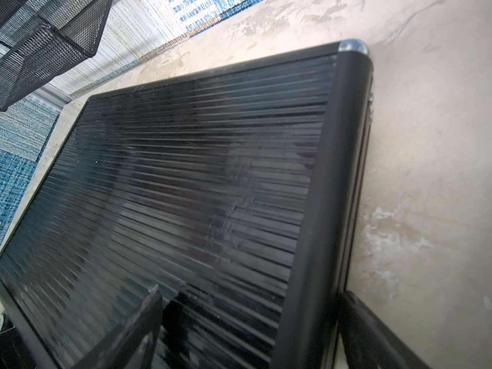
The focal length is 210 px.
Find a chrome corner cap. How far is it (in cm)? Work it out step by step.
Position in the image: (348, 45)
Endpoints: (339, 44), (368, 48)
Size in pixels = sqrt((368 - 339)^2 + (48 - 44)^2) = 29 px
Real size ≈ 1.5 cm
Depth = focal length * real size / size in pixels = 210 * 1.5 / 29 = 10.9 cm
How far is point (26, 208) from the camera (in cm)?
23.4
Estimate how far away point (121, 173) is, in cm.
17.5
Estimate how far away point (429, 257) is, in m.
0.113
